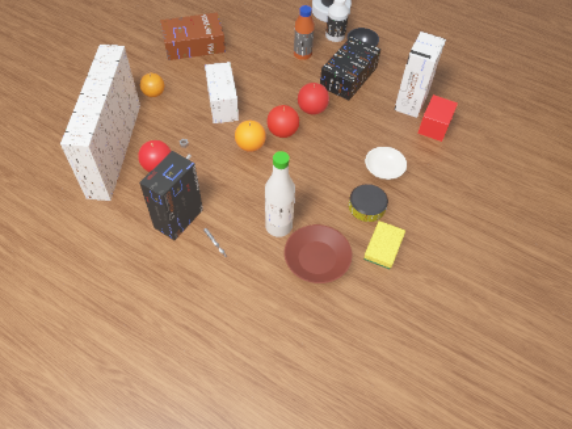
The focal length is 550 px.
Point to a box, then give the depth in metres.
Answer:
(222,92), 1.338 metres

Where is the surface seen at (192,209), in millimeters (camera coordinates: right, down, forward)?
(-202, -11, 1189)

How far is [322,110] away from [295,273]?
0.461 metres

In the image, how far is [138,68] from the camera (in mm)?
1489

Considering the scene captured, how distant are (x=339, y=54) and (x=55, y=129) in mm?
738

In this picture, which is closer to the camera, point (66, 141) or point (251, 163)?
point (66, 141)

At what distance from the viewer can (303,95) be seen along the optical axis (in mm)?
1362

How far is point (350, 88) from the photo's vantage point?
4.615ft

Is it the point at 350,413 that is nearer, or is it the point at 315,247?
the point at 350,413

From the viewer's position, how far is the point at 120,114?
1.264 meters

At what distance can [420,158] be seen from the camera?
1.341 m

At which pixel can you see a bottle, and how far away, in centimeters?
(303, 34), 145.8 centimeters

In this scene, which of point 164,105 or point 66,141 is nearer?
point 66,141

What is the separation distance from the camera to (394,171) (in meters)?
1.311

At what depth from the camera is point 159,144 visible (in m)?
1.251

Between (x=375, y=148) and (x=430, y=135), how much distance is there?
0.156 metres

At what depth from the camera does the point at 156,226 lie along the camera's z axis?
118.8cm

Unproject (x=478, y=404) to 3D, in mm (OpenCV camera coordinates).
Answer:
(355, 351, 1011)

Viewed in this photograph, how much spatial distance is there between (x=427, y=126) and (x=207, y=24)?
0.648m
